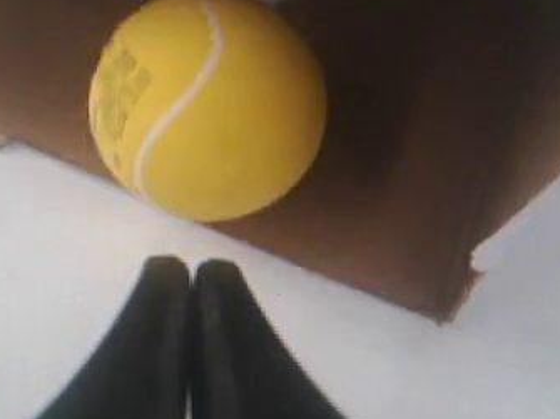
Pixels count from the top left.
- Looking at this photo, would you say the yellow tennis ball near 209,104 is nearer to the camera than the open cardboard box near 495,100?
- yep
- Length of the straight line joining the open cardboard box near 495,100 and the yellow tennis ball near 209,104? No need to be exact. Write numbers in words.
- ten centimetres
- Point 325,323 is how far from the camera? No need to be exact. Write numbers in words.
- twenty centimetres
